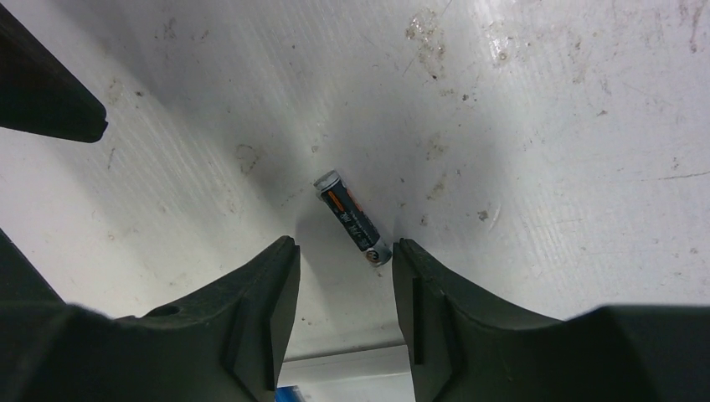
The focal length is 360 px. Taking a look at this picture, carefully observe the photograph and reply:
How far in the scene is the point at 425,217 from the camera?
14.3cm

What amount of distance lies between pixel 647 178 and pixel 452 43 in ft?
0.270

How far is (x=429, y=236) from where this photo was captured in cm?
14.6

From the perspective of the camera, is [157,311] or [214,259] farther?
[214,259]

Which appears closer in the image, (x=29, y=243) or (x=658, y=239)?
(x=658, y=239)

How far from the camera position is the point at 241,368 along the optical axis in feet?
0.250

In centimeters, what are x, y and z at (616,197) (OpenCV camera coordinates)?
(9.4, -0.1, 12.8)

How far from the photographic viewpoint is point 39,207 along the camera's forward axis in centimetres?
17.5

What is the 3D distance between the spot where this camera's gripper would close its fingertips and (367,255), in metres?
0.010

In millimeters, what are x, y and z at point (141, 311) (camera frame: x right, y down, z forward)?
(-113, 59, 192)

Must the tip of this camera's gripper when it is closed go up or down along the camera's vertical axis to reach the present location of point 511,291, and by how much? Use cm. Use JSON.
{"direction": "down", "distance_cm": 1.9}

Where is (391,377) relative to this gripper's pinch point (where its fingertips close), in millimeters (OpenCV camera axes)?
(20, 58, 7)

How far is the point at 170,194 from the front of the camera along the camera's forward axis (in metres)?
0.159

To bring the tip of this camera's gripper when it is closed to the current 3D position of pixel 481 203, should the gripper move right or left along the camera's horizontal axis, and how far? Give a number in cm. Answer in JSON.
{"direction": "right", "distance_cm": 5.2}

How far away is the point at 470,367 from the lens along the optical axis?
0.061 meters

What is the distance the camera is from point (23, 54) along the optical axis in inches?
3.48

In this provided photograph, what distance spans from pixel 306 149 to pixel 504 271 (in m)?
0.093

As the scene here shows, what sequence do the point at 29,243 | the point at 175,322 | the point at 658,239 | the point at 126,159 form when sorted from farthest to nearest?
the point at 29,243 > the point at 126,159 > the point at 658,239 > the point at 175,322

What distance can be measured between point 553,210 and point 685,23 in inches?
2.62

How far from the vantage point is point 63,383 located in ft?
0.111

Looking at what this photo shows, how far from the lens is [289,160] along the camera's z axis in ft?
0.470

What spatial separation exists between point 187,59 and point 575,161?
144 mm

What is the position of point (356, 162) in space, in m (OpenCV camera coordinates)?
(0.001, -0.014, 0.139)

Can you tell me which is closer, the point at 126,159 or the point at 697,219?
the point at 697,219

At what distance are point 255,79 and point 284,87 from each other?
11mm

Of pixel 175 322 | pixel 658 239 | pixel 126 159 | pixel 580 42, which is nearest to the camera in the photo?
pixel 175 322
